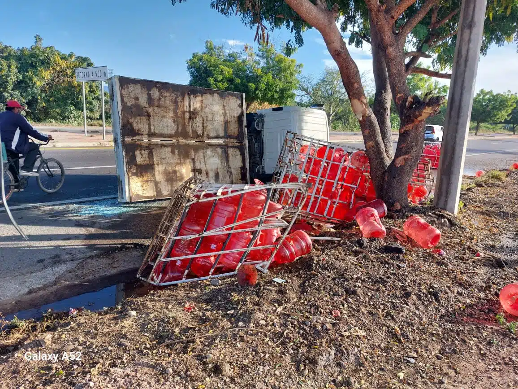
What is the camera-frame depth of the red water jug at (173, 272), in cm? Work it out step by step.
Edge pixels: (161, 281), (189, 259)
True span across the view ~ 36.4 cm
Span in the image = sqrt((189 - 161)**2 + (281 - 259)**2) = 36 px
Focal length ~ 340 px
Distance = focal length * true span / span in the image = 340 * 36.4 / 36 = 343.8 cm
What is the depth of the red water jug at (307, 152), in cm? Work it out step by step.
Edge pixels: (315, 147), (299, 167)
True span across the view ~ 41.0 cm
Span in the image = sqrt((315 - 299)**2 + (167 - 147)**2) = 26 px
Distance = focal length * true span / span in the image = 340 * 41.0 / 26 = 536.2 cm
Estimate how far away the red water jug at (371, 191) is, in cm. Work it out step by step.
Edge pixels: (370, 179), (371, 201)
True span across the view ~ 38.1 cm
Span in the image = sqrt((371 - 370)**2 + (201 - 179)**2) = 22 px
Distance = focal length * true span / span in the image = 340 * 38.1 / 22 = 588.8 cm
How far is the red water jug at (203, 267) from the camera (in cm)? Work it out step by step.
Edge pixels: (191, 263), (213, 263)
True span across the view ~ 22.7 cm
Span in the image = 213 - 191 = 22 px
Distance = focal length * true span / span in the image = 340 * 22.7 / 22 = 350.8 cm
